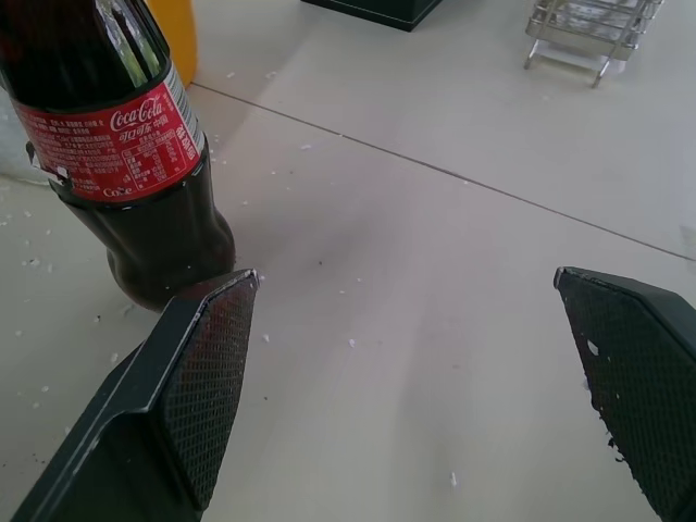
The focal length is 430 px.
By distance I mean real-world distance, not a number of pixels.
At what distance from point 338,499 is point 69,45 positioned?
0.173m

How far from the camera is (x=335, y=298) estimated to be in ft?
0.716

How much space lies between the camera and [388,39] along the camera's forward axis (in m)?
0.382

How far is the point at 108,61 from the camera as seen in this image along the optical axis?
118 millimetres

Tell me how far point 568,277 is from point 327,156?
212 millimetres

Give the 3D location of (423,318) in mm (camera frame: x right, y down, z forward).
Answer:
(40, 28, 213)

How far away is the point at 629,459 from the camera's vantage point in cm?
7.3

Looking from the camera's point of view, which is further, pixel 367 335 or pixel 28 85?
pixel 367 335

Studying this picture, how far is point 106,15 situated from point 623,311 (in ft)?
0.465

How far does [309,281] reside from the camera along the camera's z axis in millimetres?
224

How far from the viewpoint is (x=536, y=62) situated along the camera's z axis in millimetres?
374

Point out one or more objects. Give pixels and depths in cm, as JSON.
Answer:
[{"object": "cola bottle", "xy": [121, 164], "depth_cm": 13.5}]

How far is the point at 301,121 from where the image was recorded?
12.10 inches

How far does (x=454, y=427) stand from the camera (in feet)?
0.595

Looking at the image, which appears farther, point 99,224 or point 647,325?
point 99,224

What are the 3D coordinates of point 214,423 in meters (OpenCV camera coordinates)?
(-0.022, 0.028, 0.072)

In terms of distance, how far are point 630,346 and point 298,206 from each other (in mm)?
203
